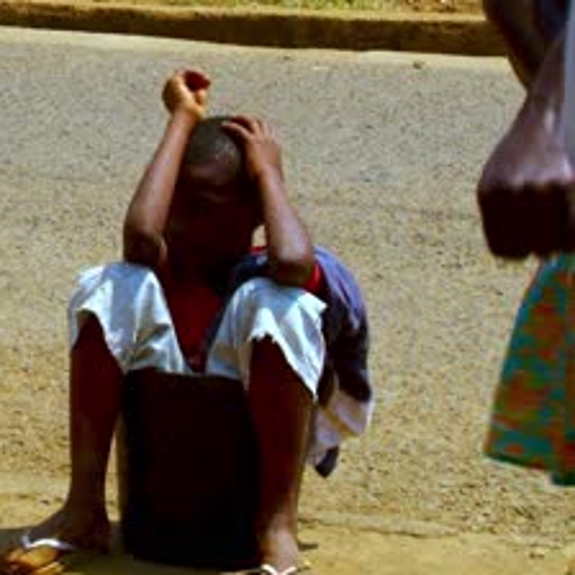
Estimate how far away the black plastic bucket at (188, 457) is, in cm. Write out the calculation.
Endpoints: (189, 374), (189, 568)
Real size ≈ 37.8 cm
Size in pixels = 568 - 374 = 194 px
Focal length ≈ 4920 px
Depth = focal length · real size / size in pixels = 4920 · 37.8 / 194 = 958.6 cm
